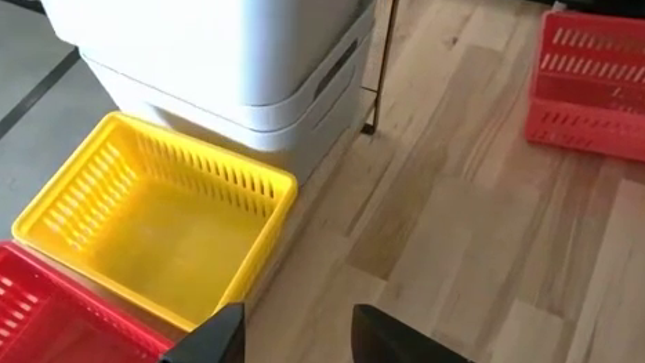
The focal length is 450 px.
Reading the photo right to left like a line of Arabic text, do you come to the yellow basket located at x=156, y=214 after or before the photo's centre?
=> After.
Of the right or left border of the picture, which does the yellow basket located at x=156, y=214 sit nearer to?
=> Left.
